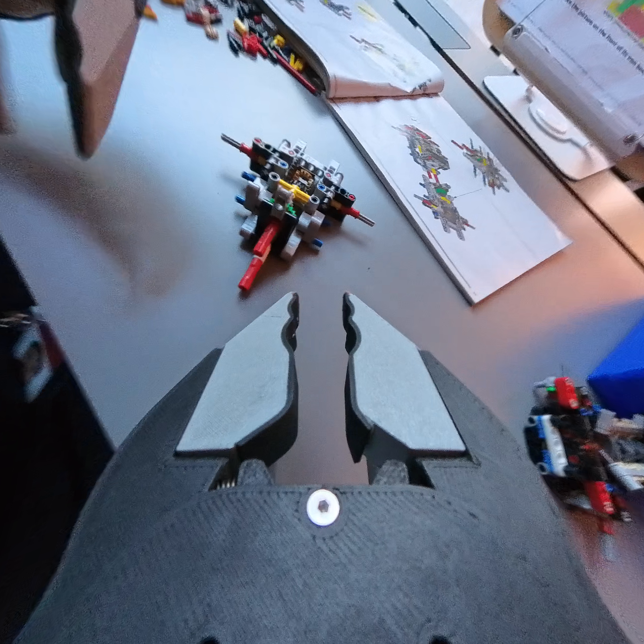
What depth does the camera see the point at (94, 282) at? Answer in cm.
Around 15.7 centimetres.
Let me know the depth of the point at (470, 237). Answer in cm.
The point at (470, 237) sits about 27.4 centimetres away.
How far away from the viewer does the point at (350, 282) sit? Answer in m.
That's 0.213 metres.
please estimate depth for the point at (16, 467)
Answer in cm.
Somewhere near 15.9 centimetres.
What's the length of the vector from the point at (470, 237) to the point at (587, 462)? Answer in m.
Somewhere around 0.204 metres.
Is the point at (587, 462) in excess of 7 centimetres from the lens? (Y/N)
Y
